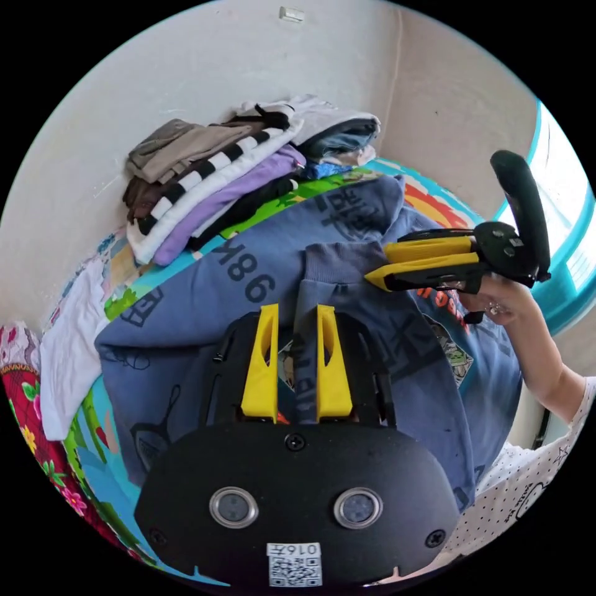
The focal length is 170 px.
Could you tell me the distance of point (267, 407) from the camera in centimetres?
6.2

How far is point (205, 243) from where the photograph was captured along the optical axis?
28.3 cm

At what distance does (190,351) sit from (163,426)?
107mm

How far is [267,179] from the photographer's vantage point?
290 mm

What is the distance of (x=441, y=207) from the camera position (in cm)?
36.3

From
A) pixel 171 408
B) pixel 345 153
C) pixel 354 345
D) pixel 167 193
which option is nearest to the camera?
pixel 354 345

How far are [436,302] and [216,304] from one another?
0.29m

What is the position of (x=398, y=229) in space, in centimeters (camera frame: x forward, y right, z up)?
(27.1, 17.9, 13.7)

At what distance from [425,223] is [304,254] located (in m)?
0.29

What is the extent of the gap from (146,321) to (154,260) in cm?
14.5

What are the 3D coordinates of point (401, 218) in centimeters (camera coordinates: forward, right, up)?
(28.1, 19.5, 16.5)

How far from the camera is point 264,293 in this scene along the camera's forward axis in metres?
0.19

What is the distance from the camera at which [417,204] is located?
356mm

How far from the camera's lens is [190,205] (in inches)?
9.04

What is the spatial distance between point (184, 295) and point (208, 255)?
0.06 metres

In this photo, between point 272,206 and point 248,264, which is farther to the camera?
point 272,206

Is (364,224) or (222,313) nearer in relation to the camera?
(222,313)

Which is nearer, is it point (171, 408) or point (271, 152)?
point (171, 408)

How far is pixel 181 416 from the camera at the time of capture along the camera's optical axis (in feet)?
0.48

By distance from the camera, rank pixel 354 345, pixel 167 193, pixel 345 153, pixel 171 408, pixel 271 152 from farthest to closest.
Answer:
pixel 345 153, pixel 271 152, pixel 167 193, pixel 171 408, pixel 354 345

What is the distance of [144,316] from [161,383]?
8.9cm

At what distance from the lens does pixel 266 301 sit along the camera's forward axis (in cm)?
19.1

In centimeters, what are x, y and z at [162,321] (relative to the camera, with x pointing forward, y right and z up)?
(16.0, -15.5, -2.0)
